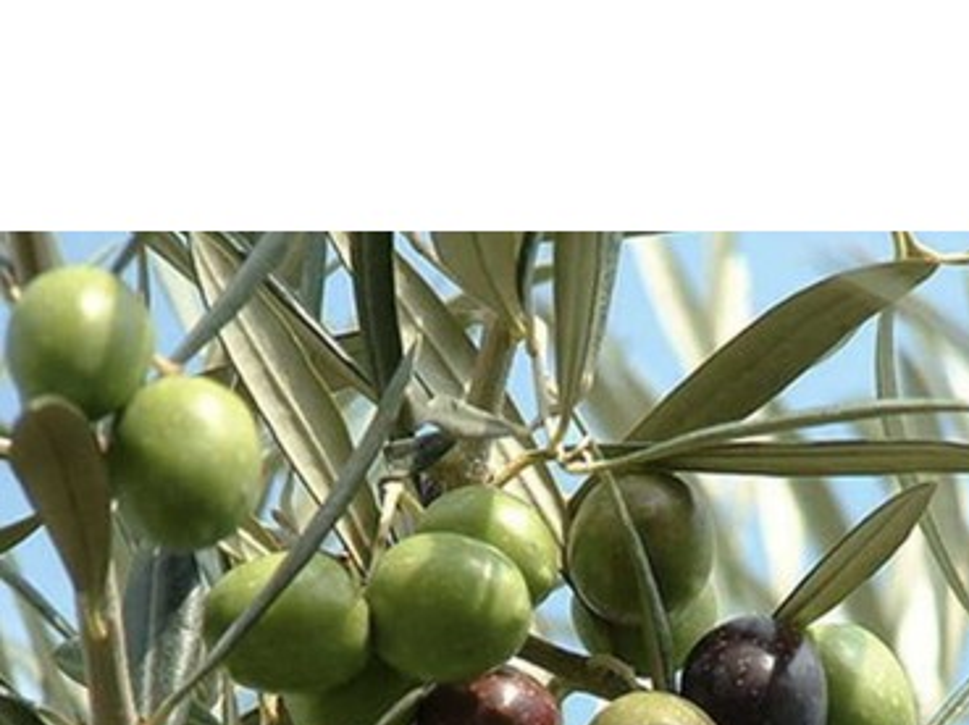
<question>How wide is the unripe green fruit @ (185, 463) from the gripper's point of view? Measure in millimeters. Just the number.</question>
<answer>19</answer>
